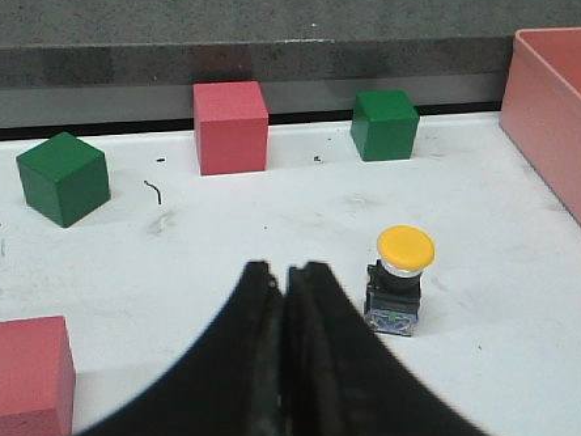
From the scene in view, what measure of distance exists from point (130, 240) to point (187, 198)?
66mm

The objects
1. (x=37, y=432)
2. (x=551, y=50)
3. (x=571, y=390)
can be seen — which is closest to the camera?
(x=37, y=432)

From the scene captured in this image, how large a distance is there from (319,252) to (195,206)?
115mm

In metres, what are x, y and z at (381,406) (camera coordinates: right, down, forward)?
(0.010, 0.021, 0.075)

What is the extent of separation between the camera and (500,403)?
16.96 inches

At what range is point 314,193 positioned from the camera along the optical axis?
57.4cm

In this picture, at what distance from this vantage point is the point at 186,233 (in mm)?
523

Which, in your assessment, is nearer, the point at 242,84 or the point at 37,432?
the point at 37,432

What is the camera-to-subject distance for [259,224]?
1.765 ft

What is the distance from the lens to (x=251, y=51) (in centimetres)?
58.1

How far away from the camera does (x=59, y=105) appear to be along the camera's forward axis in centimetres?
58.3

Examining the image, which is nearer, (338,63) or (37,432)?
(37,432)

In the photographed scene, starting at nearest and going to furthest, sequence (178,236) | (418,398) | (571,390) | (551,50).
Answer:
(418,398) → (571,390) → (178,236) → (551,50)

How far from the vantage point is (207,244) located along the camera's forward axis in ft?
1.696

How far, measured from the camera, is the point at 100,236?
1.687 ft

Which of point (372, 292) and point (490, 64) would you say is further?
point (490, 64)

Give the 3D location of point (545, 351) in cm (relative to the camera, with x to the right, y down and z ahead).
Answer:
(17.9, 9.3, 46.3)

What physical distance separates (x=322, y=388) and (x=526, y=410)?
0.390 meters

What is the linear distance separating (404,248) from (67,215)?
10.49 inches

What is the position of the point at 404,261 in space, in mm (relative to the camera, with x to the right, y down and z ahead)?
(73, 27, 415)

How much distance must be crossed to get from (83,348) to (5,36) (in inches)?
11.29

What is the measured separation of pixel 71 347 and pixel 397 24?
0.419m

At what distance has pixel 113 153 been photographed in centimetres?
59.1
